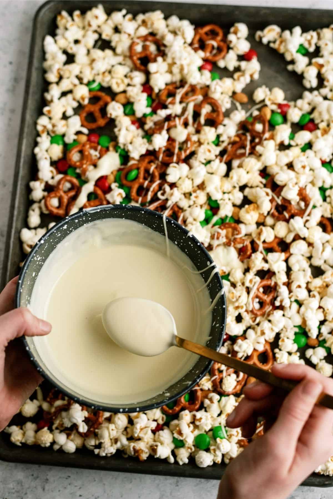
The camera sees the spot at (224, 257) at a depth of 24.8 in.
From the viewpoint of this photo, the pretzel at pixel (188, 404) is 24.0 in away.
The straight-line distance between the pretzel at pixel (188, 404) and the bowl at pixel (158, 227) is 6.5 in.
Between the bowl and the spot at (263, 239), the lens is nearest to the bowl.
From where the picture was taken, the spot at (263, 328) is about 24.4 in away.
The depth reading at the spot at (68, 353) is 20.9 in.
